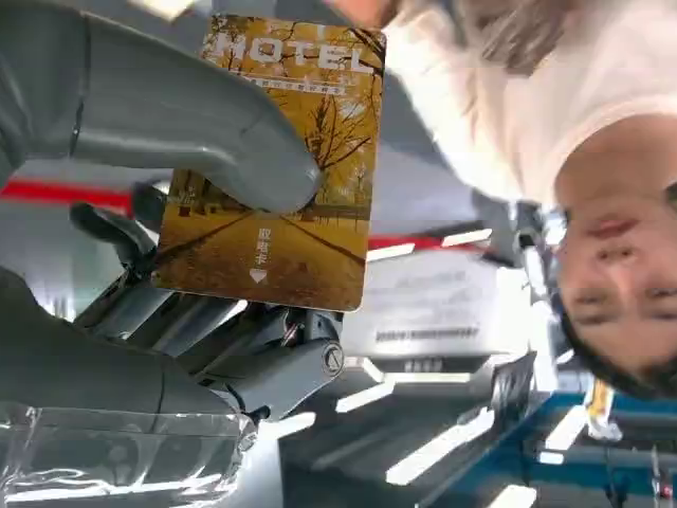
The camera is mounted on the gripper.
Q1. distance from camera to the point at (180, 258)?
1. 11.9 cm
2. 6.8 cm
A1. 1. 11.9 cm

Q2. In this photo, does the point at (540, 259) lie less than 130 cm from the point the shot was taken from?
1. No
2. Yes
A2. 1. No

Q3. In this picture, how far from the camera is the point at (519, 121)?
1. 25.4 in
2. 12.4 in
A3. 1. 25.4 in

